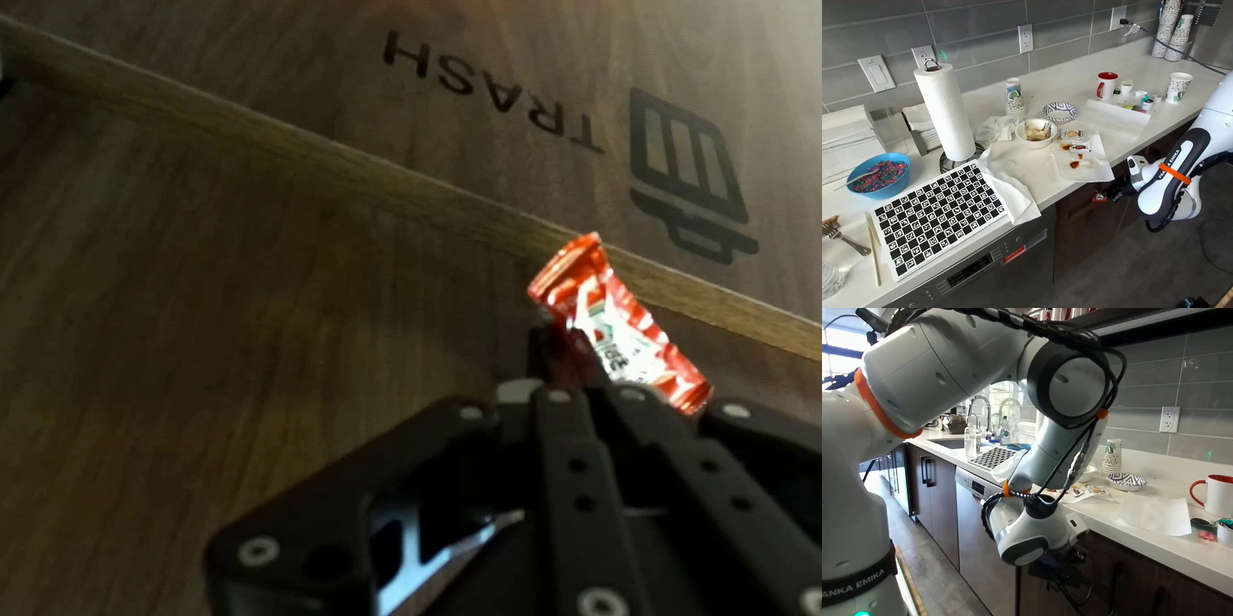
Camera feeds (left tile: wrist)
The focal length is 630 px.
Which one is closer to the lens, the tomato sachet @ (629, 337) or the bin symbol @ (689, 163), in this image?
the tomato sachet
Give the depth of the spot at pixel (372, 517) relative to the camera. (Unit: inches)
roughly 3.7 in
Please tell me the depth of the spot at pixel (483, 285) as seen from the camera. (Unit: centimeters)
roughly 18.9 cm
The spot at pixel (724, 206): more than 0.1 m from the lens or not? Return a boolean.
true
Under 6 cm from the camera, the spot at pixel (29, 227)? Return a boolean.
false
